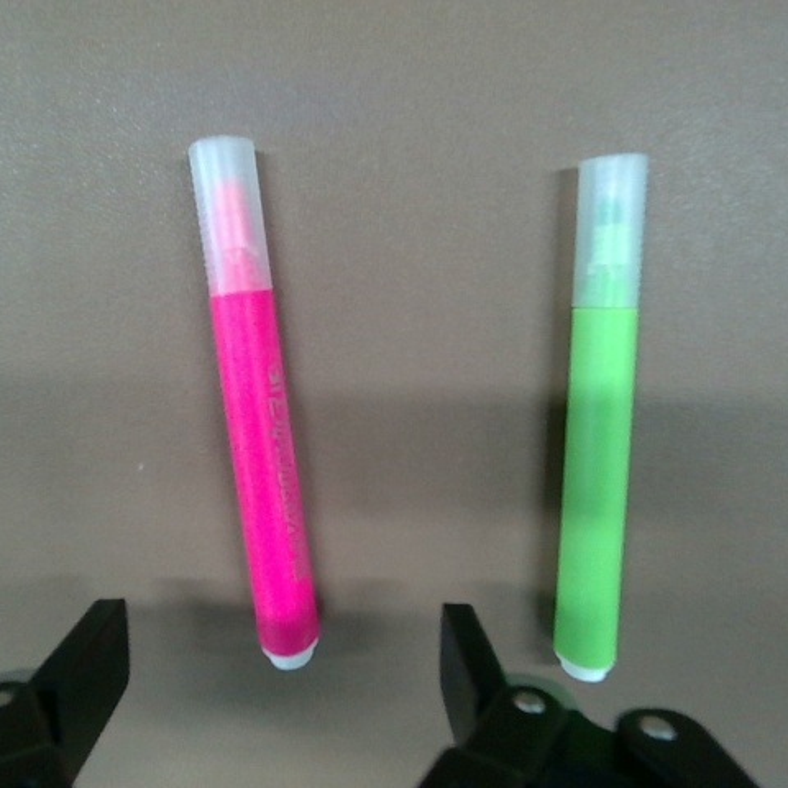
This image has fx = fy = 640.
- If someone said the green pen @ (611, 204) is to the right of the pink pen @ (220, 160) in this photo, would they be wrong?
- no
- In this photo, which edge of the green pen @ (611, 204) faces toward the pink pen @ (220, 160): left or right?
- left
